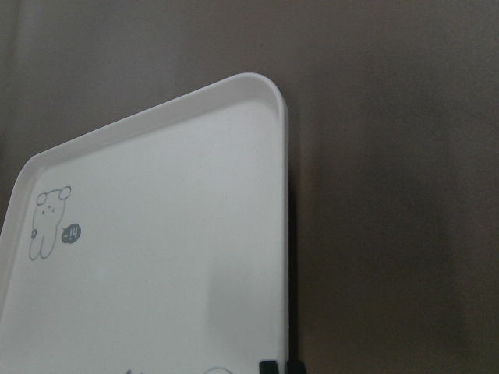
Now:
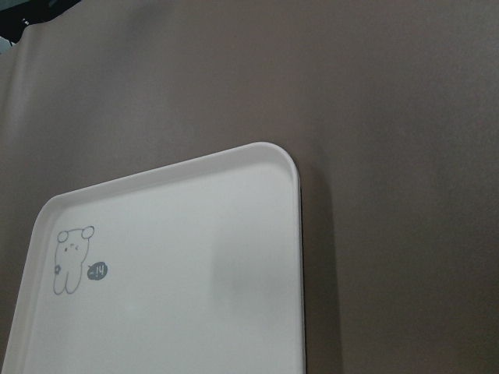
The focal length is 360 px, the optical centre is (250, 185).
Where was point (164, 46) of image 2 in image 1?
out of view
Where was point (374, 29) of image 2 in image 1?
out of view
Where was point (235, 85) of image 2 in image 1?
out of view
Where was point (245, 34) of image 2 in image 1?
out of view
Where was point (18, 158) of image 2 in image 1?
[38, 52]
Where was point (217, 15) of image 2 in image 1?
out of view
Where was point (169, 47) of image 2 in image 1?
out of view
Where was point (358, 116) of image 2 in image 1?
out of view
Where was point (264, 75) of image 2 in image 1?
out of view
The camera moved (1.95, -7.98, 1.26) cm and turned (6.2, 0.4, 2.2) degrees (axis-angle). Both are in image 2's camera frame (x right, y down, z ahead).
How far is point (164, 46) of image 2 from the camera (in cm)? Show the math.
Same point in image 1: out of view, so can't triangulate
Depth ≈ 38.2 cm
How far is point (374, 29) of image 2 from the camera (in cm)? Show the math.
Same point in image 1: out of view, so can't triangulate
Depth ≈ 25.0 cm
